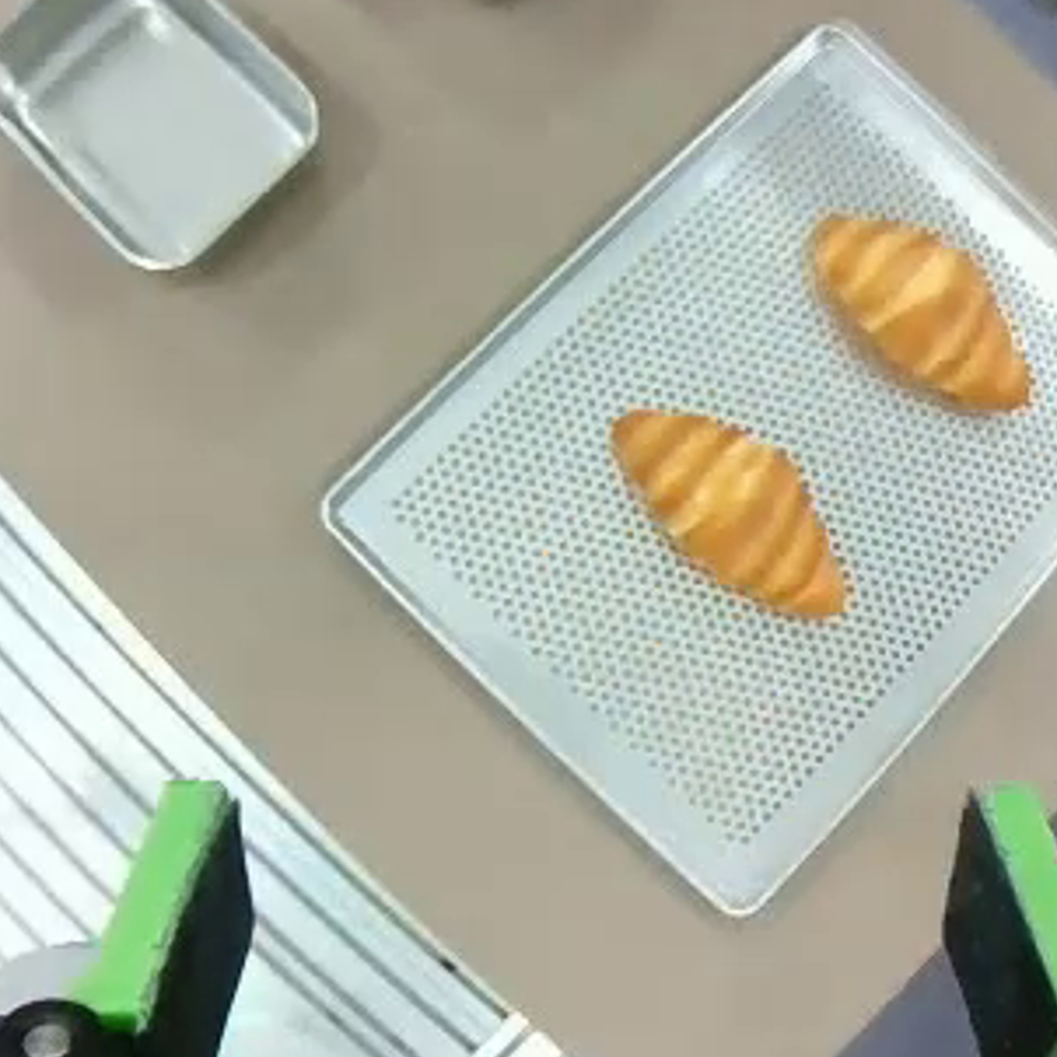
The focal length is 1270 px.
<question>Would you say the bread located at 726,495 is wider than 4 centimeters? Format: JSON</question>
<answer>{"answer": true}</answer>
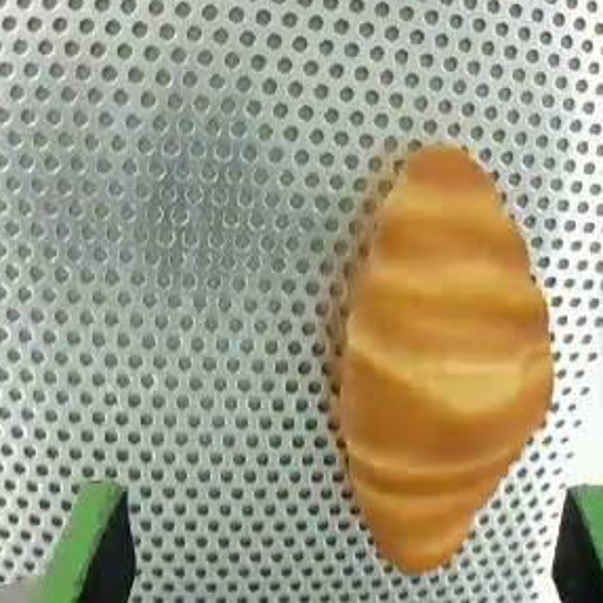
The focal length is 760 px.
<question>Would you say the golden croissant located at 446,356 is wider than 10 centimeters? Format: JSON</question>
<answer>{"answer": false}</answer>
